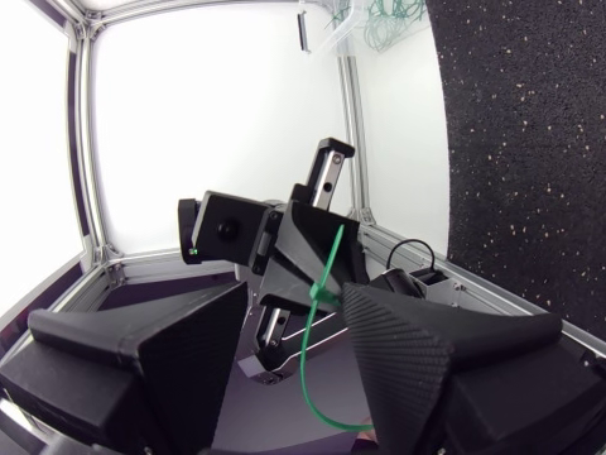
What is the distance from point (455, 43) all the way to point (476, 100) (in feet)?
0.34

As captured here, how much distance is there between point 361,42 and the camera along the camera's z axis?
1.596 ft

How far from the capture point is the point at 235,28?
0.64 metres

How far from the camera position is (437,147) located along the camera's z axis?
1.567 feet

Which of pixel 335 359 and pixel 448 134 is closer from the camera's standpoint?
pixel 448 134

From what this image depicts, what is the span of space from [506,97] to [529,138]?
6.5cm

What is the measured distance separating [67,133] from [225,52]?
47.5 cm

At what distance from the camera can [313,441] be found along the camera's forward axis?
1.13 metres

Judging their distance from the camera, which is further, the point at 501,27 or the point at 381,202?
the point at 381,202

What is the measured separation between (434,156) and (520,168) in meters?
0.21

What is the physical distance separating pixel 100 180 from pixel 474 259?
2.908 feet

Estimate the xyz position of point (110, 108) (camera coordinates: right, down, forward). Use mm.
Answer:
(-522, -317, 600)

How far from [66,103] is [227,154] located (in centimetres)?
48.1

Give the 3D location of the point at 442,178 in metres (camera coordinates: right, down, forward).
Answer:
(0.260, -0.088, 0.484)

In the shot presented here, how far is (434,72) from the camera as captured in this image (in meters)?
0.43

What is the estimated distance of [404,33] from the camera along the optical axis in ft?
1.46

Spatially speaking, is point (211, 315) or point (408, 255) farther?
point (408, 255)

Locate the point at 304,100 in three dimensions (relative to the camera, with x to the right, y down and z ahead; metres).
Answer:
(0.006, -0.347, 0.732)

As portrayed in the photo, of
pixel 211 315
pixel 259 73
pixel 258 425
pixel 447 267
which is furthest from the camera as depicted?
pixel 258 425

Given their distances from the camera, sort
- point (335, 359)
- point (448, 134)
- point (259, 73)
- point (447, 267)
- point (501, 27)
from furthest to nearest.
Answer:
1. point (335, 359)
2. point (259, 73)
3. point (447, 267)
4. point (448, 134)
5. point (501, 27)

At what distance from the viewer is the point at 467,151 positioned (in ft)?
1.28

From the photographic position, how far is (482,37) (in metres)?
0.28

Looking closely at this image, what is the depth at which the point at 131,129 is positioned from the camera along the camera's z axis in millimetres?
632
